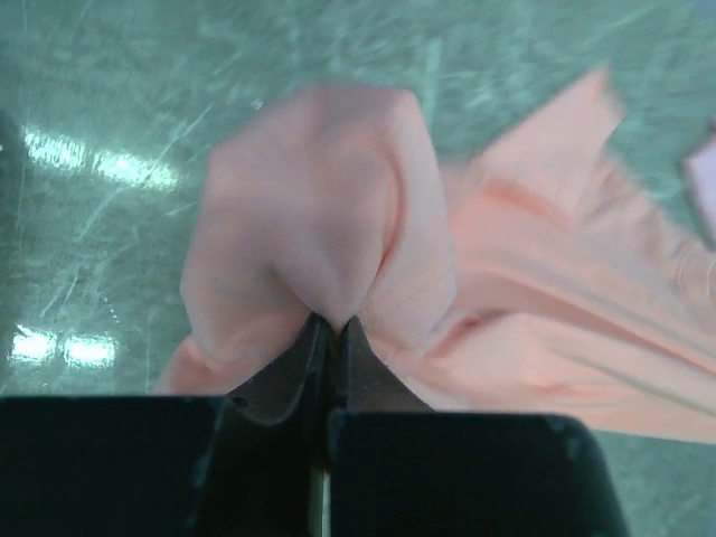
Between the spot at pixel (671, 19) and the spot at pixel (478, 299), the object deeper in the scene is the spot at pixel (671, 19).
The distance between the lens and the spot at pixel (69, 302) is 29 centimeters.
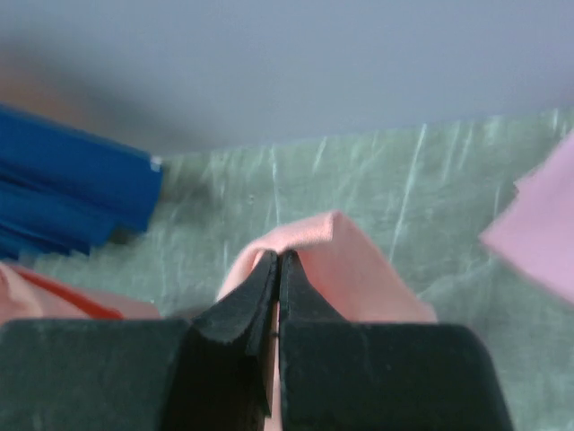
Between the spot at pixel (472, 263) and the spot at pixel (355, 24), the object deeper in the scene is the spot at pixel (472, 263).
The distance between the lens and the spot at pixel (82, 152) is 44 centimeters.
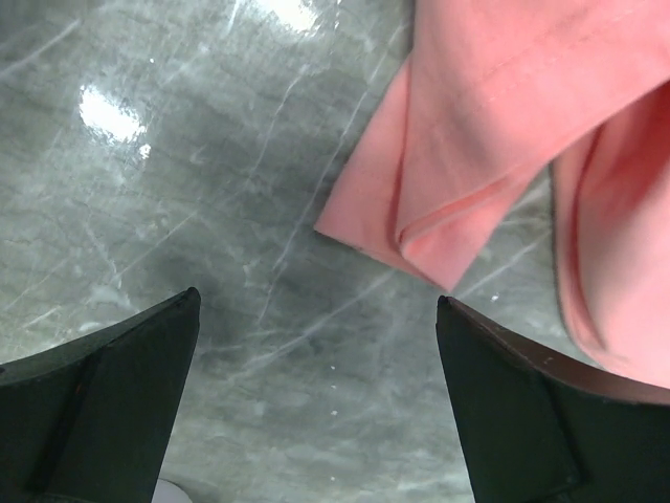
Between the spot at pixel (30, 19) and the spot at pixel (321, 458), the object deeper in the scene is the spot at pixel (321, 458).
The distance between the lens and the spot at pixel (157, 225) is 14 centimeters.
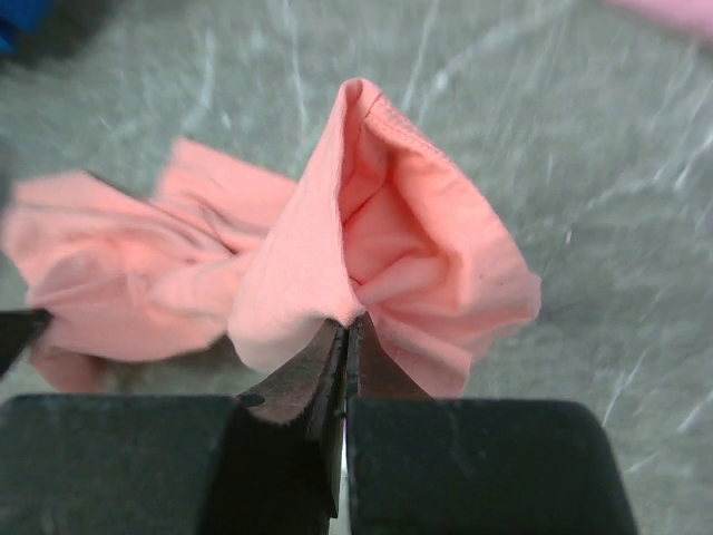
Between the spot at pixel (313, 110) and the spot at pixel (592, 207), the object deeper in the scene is the spot at pixel (313, 110).
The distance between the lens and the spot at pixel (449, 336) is 20 centimeters.
